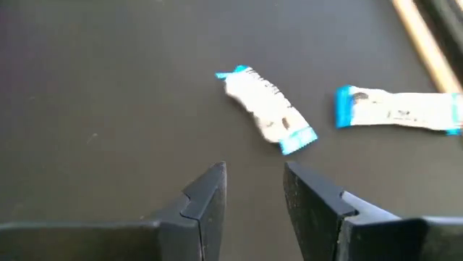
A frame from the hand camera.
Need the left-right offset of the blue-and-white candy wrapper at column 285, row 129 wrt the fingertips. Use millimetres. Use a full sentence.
The sideways correction needed to align the end effector with the blue-and-white candy wrapper at column 285, row 129 is 27 millimetres right.

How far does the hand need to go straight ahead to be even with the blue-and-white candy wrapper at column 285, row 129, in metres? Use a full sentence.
Moving straight along its axis, the tool tip reaches the level of the blue-and-white candy wrapper at column 285, row 129 after 0.076 metres.

